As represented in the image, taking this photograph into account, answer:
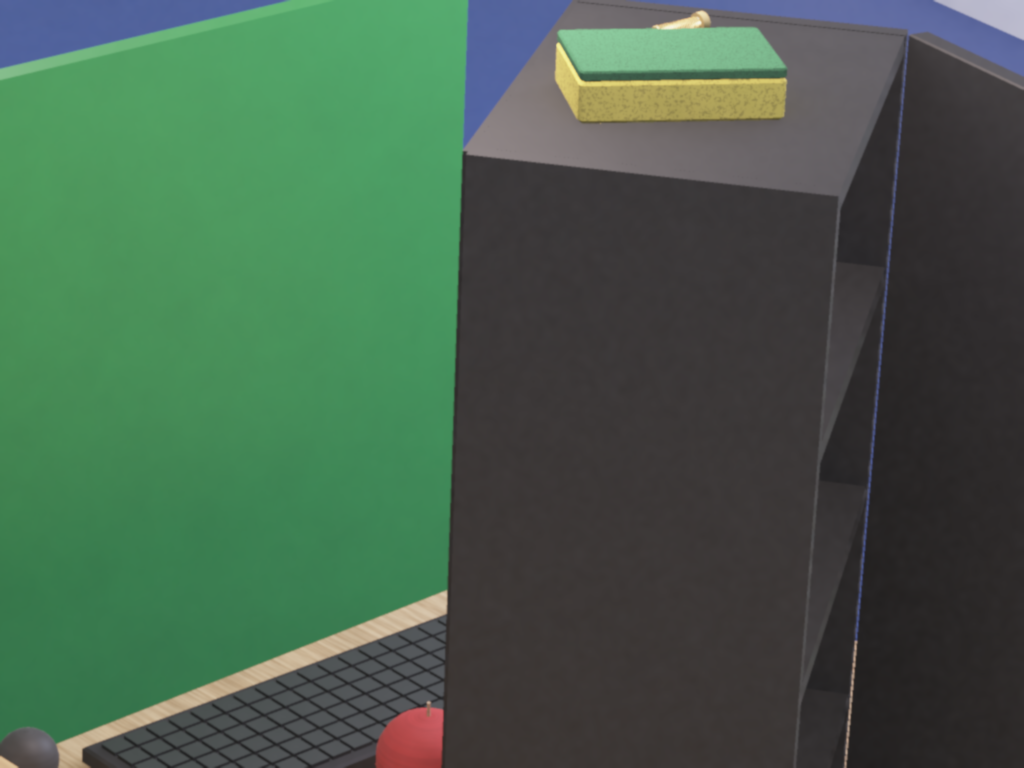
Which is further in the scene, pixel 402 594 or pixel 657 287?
pixel 402 594

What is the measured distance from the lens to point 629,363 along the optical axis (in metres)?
1.862

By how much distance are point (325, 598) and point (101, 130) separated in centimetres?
50.7

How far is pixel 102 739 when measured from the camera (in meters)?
2.456

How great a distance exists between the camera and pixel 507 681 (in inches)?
76.84

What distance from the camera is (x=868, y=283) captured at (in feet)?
6.849

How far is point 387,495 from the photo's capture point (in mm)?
2903

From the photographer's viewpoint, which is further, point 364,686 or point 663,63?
point 364,686

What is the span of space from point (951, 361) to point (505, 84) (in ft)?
14.603

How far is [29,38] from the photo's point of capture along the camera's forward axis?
663.2 centimetres

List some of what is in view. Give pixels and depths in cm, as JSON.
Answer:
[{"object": "sponge", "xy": [670, 75], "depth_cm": 188.6}]

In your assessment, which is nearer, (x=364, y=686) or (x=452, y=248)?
(x=364, y=686)

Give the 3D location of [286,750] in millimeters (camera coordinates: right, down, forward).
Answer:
(-154, 251, 2420)

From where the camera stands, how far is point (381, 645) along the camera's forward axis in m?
2.569

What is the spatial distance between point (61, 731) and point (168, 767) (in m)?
0.350

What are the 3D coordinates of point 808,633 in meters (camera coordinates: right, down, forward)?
(0.167, 0.140, 1.986)

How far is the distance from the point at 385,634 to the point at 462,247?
0.798 meters

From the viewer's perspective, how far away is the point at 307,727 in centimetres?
244.8
